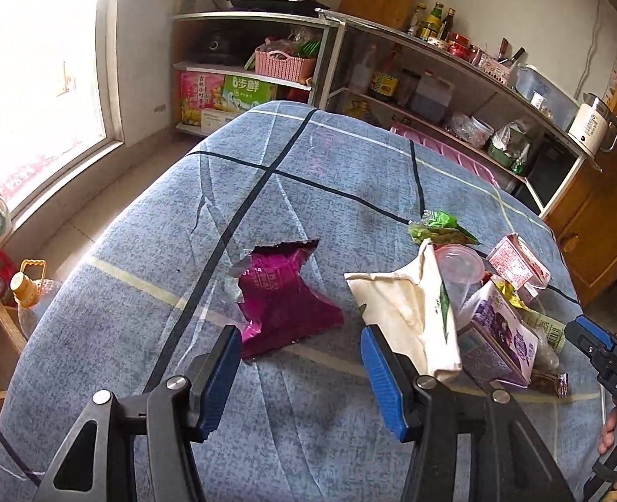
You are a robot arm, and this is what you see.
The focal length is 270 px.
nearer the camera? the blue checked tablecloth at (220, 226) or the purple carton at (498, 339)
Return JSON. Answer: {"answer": "purple carton"}
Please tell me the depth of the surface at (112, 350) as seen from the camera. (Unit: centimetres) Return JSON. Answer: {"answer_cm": 11.4}
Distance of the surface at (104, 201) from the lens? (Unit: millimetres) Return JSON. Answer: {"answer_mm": 849}
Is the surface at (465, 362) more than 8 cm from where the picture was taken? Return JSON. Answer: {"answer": true}
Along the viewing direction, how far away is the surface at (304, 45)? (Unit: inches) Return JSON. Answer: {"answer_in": 29.6}
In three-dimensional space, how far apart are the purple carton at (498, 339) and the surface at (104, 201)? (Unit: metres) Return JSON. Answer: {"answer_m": 1.228}
